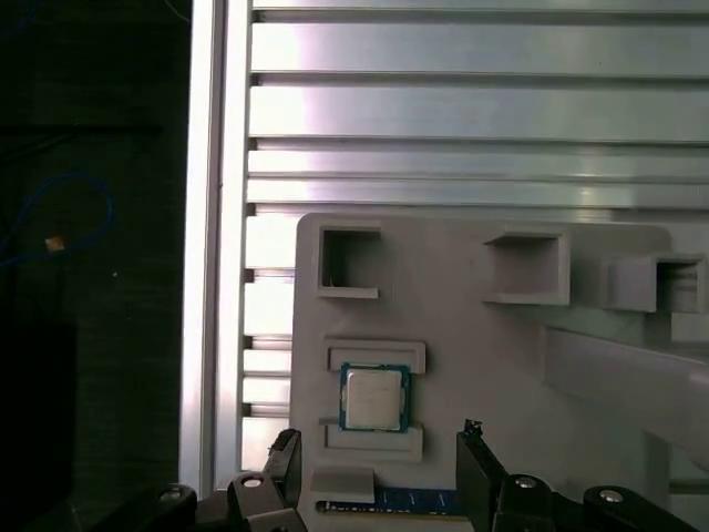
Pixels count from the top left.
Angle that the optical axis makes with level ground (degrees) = 87
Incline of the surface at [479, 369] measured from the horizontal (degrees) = 1
